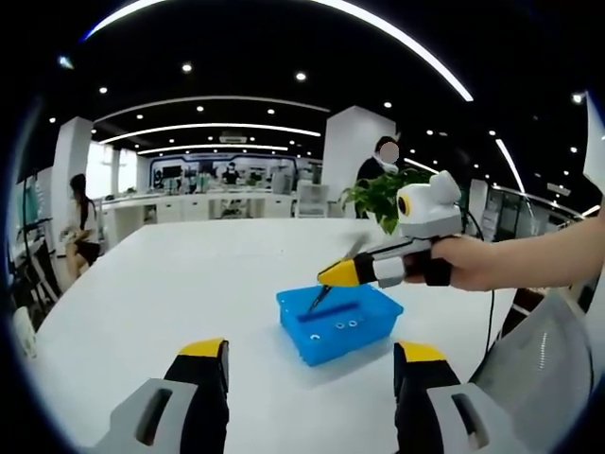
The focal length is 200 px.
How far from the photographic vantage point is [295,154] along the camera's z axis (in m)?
4.79

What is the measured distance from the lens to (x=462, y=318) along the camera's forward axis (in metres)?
0.32

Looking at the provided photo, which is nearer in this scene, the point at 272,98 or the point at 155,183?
the point at 272,98

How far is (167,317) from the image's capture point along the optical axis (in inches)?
10.30

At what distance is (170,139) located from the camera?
12.525ft

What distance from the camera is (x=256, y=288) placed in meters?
0.40

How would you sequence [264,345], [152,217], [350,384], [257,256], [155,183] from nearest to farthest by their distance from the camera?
[350,384] → [264,345] → [257,256] → [152,217] → [155,183]

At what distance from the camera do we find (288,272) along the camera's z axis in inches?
19.49

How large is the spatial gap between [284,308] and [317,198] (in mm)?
2862

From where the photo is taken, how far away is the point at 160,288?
1.093ft

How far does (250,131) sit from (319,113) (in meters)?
1.85

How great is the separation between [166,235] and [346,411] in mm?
886

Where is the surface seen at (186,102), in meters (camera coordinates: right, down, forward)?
(-2.458, -2.774, 2.501)

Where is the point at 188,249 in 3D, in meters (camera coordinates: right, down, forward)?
(-0.415, 0.010, 0.568)

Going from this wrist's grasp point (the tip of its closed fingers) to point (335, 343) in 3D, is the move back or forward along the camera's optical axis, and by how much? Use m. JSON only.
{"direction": "forward", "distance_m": 0.113}

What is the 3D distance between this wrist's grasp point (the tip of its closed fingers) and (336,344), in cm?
13.4

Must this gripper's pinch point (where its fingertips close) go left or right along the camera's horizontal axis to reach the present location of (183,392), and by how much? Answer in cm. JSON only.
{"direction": "left", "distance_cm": 5.2}

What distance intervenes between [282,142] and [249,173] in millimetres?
1173

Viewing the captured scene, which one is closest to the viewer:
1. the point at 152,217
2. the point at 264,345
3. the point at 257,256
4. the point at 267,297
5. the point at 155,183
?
the point at 264,345

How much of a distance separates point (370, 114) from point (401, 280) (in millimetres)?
3627

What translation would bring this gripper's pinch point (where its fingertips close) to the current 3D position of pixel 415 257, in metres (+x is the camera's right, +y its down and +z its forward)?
(0.104, -0.046, 0.078)

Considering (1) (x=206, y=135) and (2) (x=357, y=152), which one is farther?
(1) (x=206, y=135)

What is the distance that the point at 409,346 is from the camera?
9.1 centimetres

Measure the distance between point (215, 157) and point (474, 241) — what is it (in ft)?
18.14

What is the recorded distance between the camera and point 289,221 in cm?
112.0

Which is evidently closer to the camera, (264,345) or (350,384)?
(350,384)

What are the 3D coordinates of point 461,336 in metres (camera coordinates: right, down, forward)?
(0.278, 0.169, 0.271)
